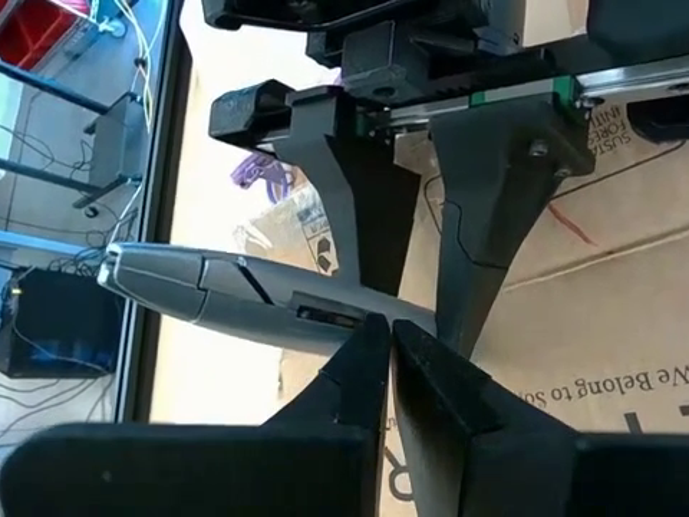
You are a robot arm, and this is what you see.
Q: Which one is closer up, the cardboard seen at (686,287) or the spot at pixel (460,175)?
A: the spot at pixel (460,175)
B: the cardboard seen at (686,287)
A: A
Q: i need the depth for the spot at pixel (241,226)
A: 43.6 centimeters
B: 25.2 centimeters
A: B
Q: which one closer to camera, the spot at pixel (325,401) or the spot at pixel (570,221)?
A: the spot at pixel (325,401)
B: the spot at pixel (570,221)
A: A
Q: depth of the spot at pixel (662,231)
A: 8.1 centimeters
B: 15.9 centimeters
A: B
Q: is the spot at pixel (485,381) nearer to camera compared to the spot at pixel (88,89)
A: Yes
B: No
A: A
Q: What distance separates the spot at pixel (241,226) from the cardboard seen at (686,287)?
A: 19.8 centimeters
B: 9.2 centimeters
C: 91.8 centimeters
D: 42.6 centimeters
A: A
